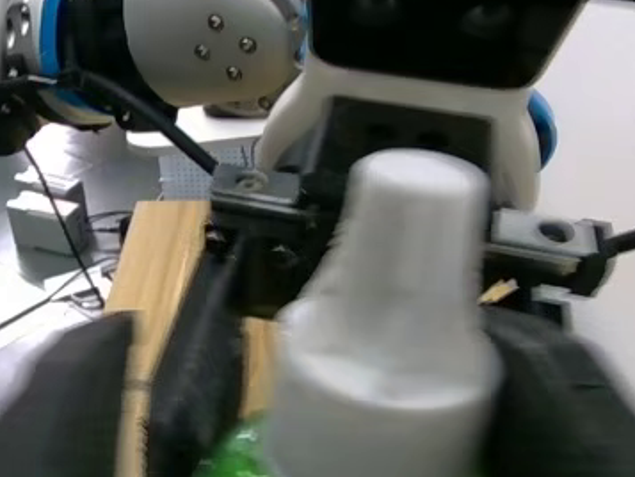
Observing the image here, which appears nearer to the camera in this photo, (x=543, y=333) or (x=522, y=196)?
(x=543, y=333)

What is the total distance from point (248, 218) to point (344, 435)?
0.205 feet

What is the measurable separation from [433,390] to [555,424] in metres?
0.013

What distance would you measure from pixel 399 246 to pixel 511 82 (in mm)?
62

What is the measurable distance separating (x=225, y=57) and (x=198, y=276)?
12.6cm

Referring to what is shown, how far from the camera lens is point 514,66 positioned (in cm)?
12.5

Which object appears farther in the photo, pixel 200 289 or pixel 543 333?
pixel 200 289

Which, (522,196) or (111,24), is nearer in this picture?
(522,196)

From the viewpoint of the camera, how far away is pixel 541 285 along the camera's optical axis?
0.132 meters

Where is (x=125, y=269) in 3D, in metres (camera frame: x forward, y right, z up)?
(0.544, -0.153, -0.025)

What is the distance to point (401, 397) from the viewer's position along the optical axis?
0.078 m

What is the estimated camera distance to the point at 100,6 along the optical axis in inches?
9.99

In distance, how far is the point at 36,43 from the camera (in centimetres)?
26.3

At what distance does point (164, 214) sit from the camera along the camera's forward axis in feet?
1.999

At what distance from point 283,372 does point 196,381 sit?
0.024m

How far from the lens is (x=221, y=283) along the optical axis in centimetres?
12.9

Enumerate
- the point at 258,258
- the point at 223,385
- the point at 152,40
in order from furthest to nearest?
the point at 152,40 → the point at 258,258 → the point at 223,385

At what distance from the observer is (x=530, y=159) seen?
0.477 ft

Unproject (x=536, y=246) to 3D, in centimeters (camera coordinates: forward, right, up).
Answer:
(12.9, 3.8, -0.2)

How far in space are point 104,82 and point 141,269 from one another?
0.301 meters

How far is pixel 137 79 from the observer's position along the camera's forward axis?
0.856 feet

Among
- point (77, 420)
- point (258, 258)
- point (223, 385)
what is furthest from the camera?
point (258, 258)

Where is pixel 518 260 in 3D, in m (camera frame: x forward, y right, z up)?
(0.129, 0.035, -0.004)
